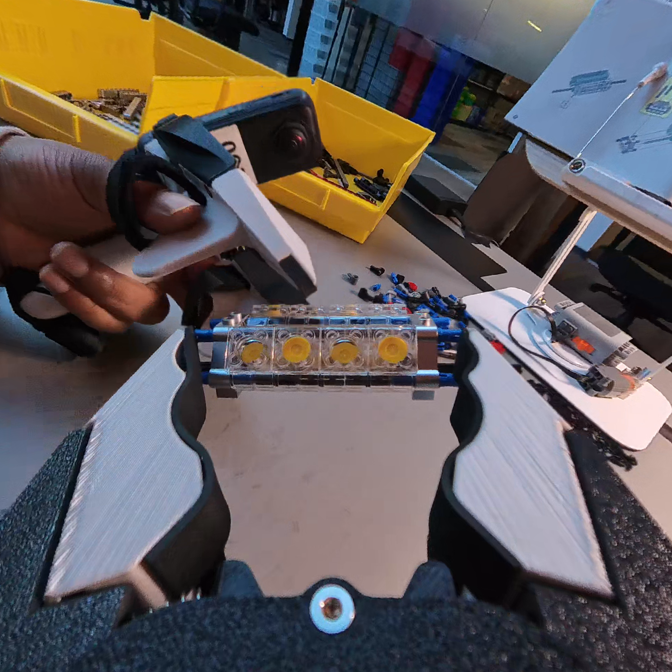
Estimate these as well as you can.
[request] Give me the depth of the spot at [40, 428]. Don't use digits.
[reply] One hundred eighty-five millimetres.
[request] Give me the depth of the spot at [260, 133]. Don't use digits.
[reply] Two hundred forty-five millimetres.
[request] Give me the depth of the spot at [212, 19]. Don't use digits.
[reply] Two thousand nine hundred twenty-six millimetres.
